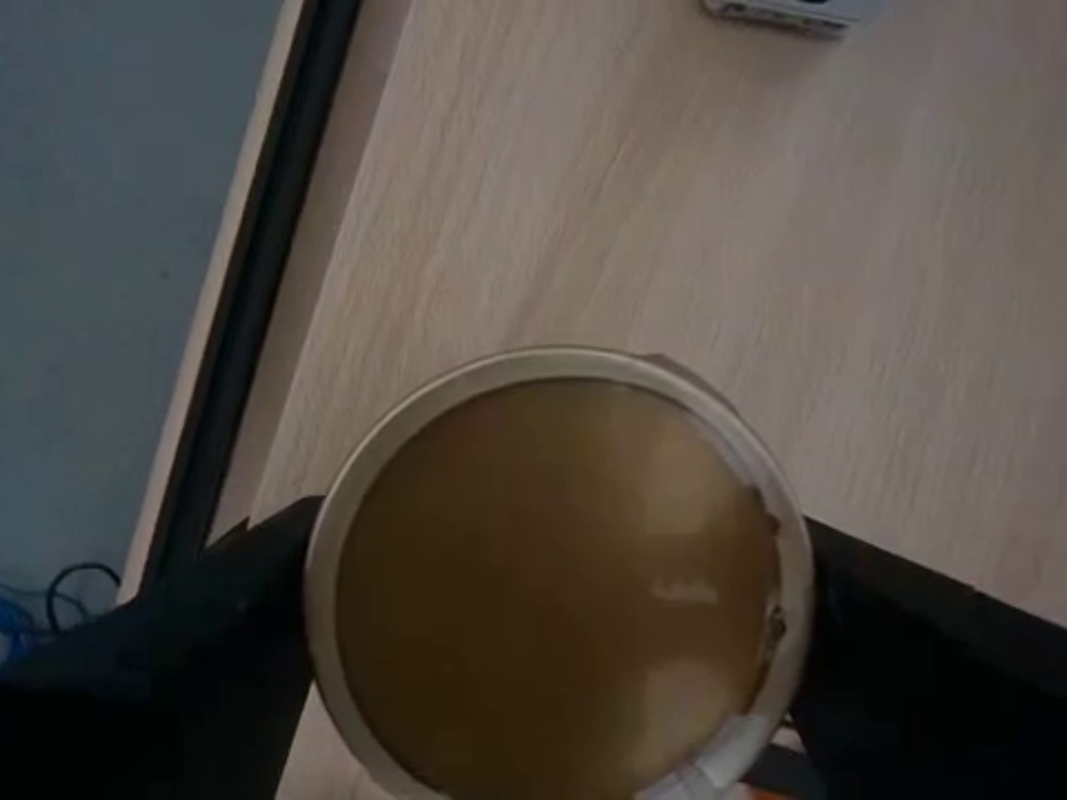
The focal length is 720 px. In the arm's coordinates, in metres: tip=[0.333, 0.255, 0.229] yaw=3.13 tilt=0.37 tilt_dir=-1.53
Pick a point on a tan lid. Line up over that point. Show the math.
Tan lid: at (547, 565)
Spot straight below the gripper: (541, 533)
Error right in the picture ≈ -0.001 m
Error up in the picture ≈ 0.000 m
Picture right, in the arm's axes = (cos(yaw), sin(yaw)) = (cos(3.13), sin(3.13)) = (-1.000, 0.012)
Picture up, in the arm's axes = (-sin(yaw), cos(yaw)) = (-0.012, -1.000)
Move = error right × picture right + error up × picture up = -0.001 × (-1.000, 0.012) + 0.000 × (-0.012, -1.000) = (0.001, 0.000) m
Goal = tip + move = (0.333, 0.255) + (0.001, 0.000) = (0.334, 0.255) m
Length of the move = √(0.001² + 0.000²) = 0.001 m
Already lined up (within 0.02 m)? 0.001 < 0.02, so yes
